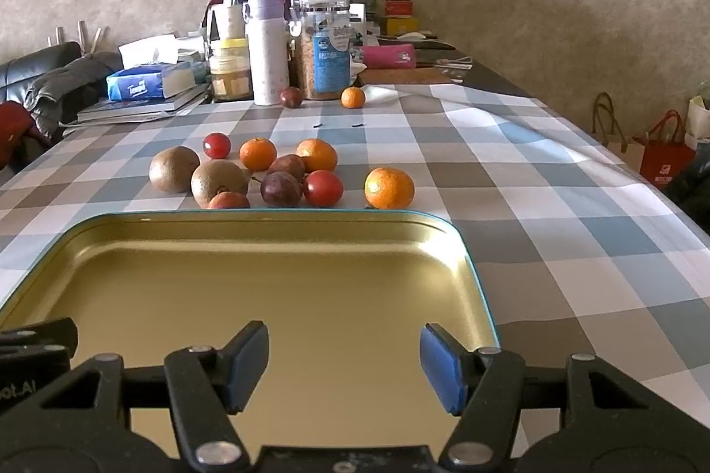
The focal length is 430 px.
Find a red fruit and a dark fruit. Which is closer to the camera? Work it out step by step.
Red fruit: at (323, 188), depth ~ 38.5 cm
Dark fruit: at (290, 96), depth ~ 67.9 cm
Depths: 38.5 < 67.9
Closer: red fruit
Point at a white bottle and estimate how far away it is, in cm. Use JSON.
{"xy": [267, 50], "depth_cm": 67.8}
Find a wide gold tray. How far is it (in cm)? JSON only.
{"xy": [474, 286], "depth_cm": 24.8}
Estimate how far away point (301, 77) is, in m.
0.723
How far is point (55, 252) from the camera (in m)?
0.288
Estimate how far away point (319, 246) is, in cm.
33.7
